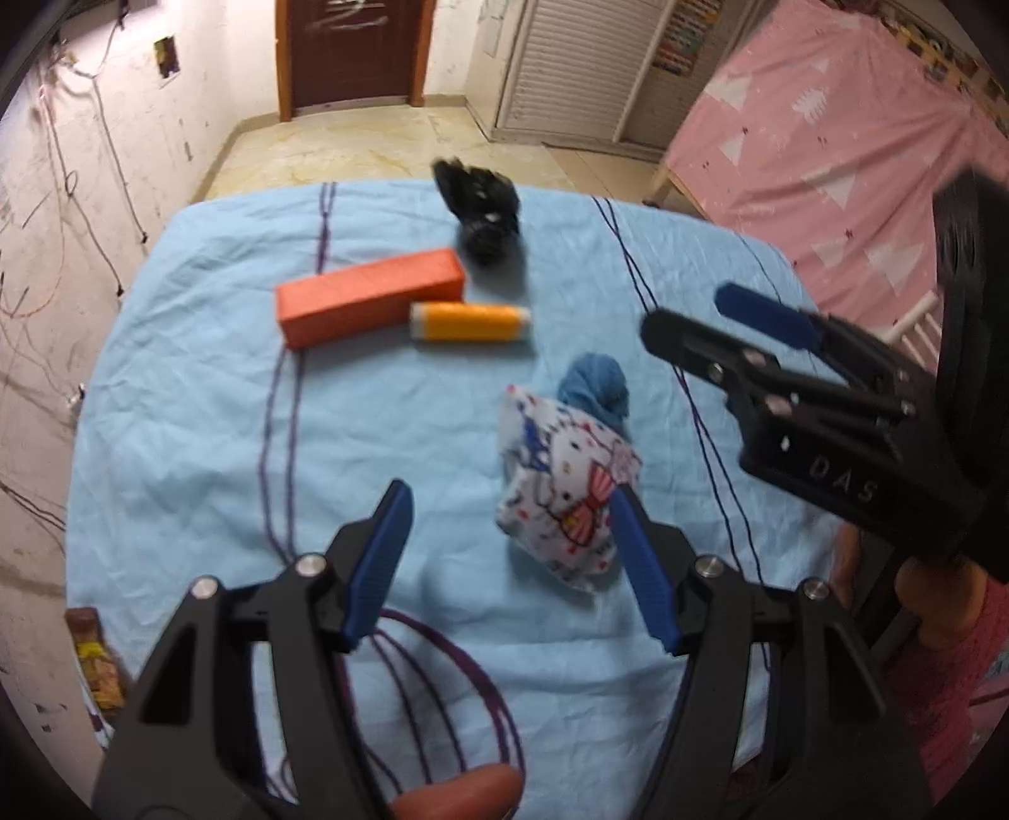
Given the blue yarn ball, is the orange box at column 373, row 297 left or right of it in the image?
left
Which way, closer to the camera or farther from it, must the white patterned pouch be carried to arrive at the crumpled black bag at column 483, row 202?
farther
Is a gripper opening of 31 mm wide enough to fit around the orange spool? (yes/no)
yes
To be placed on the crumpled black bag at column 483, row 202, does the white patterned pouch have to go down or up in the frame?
up
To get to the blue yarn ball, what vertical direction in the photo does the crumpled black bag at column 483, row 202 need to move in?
down
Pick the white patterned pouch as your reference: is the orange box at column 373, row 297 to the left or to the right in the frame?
left
